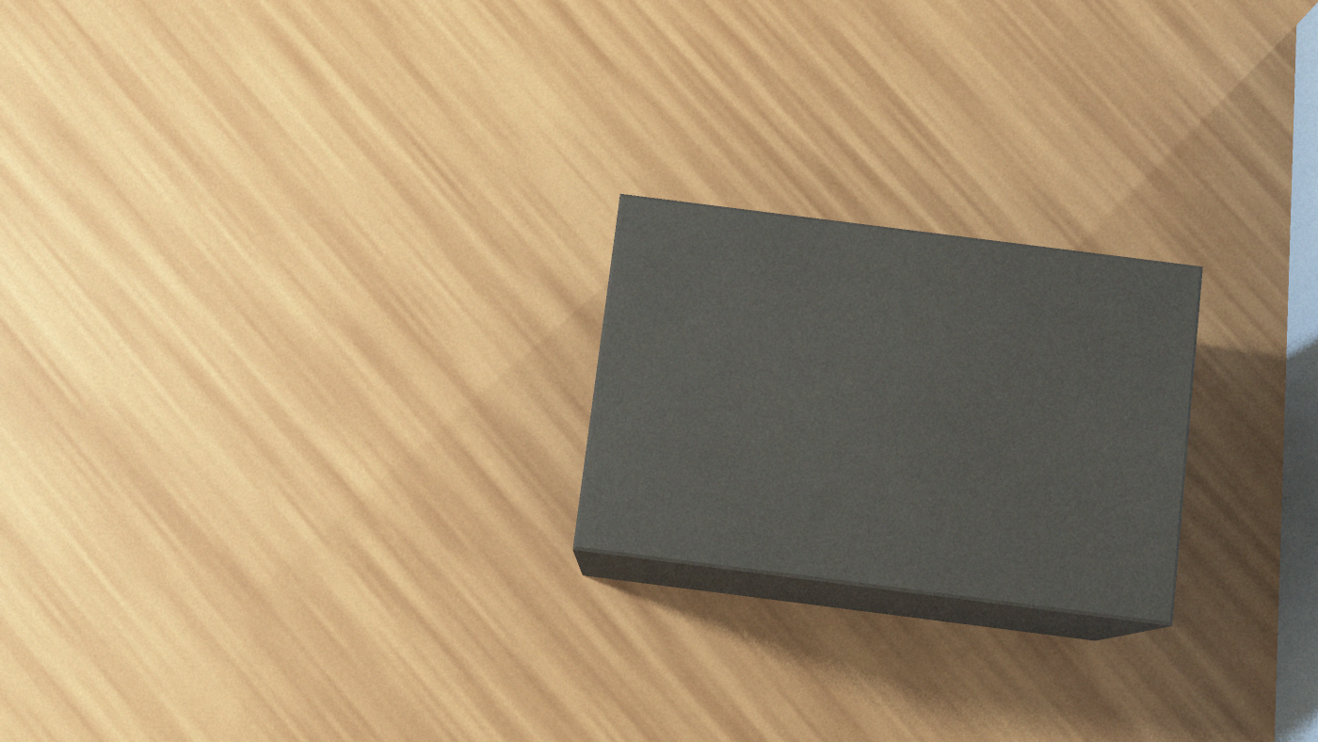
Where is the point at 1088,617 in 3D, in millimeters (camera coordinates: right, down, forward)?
(98, 56, 483)

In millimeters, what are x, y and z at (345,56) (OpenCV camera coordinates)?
(-87, -87, 585)

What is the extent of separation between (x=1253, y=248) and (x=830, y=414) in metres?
0.161

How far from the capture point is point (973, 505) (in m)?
0.481

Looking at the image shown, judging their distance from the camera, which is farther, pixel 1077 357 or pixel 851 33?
pixel 851 33

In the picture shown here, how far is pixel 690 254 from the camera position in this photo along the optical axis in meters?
0.491

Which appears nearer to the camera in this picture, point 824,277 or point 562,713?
point 824,277

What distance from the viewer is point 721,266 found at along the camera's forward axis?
0.490m

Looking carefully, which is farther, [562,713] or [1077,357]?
[562,713]

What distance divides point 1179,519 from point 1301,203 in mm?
131

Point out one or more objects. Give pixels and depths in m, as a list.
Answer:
- box [890, 421]: 0.484 m

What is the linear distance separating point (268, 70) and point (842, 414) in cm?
20.2

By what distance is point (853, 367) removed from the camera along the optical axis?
0.486 meters

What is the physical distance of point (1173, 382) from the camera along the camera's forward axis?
486 mm

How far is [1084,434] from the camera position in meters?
0.484

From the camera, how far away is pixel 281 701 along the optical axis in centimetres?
55.5

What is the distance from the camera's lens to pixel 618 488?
1.579 feet

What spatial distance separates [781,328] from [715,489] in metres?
0.040
